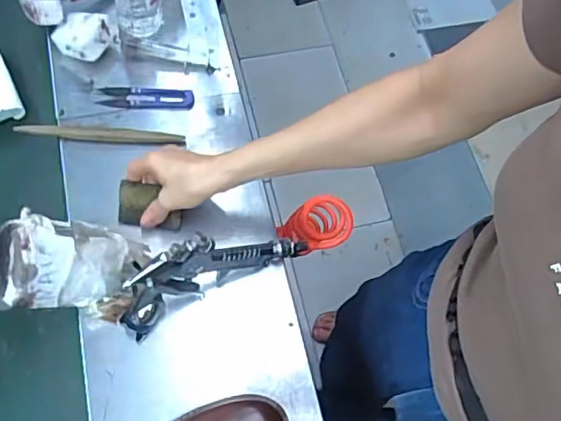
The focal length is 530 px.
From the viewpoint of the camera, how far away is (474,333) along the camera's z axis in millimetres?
379

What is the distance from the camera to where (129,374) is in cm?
55.9

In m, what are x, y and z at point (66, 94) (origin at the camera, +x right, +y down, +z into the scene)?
(-0.271, -0.146, 0.675)

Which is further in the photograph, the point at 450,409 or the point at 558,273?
the point at 450,409

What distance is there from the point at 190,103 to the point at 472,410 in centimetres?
47.6

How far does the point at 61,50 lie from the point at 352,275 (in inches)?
39.13

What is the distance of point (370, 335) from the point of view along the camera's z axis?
2.038 ft

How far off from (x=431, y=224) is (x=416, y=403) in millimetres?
1113

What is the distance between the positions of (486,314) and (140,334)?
348mm

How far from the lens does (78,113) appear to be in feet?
2.181

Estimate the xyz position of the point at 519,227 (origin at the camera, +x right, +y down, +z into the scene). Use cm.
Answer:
(13.3, 0.9, 29.6)

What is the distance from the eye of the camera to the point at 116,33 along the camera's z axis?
0.679 metres

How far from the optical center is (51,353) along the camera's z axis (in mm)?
578

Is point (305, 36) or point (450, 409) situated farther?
point (305, 36)

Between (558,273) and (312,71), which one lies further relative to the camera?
(312,71)

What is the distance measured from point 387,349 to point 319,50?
4.560ft

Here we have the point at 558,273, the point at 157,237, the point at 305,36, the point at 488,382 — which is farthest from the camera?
the point at 305,36

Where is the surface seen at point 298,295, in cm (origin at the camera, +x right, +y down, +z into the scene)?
(5.0, 23.0, 145.2)

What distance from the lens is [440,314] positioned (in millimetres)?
438

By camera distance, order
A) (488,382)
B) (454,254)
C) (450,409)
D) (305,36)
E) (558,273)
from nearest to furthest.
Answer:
(558,273)
(488,382)
(450,409)
(454,254)
(305,36)

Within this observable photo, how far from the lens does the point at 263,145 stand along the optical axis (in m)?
0.510

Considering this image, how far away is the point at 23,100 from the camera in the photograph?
2.265ft

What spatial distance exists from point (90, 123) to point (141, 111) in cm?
6.3
